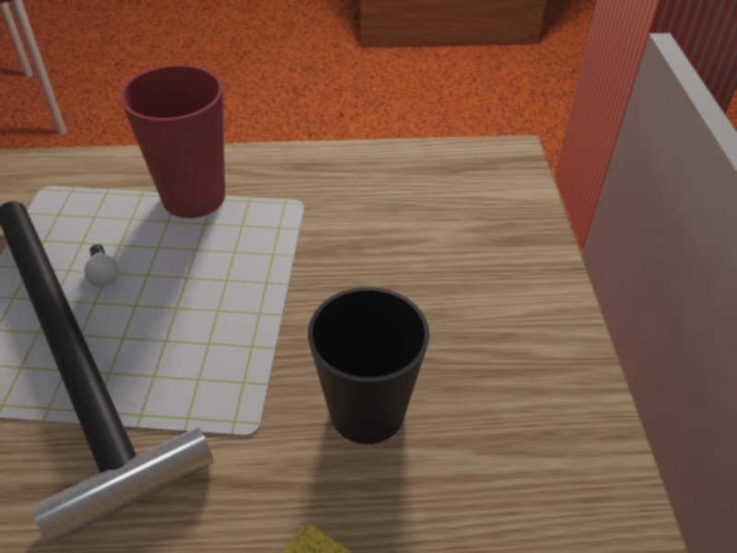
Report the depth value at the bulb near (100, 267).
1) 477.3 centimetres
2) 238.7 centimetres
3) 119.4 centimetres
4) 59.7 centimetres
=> 4
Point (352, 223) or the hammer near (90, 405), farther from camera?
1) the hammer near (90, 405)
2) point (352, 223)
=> 2
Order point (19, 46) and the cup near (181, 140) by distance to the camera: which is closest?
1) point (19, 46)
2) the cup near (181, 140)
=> 2
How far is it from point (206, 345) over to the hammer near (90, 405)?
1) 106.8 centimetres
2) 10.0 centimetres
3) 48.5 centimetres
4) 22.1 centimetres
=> 2
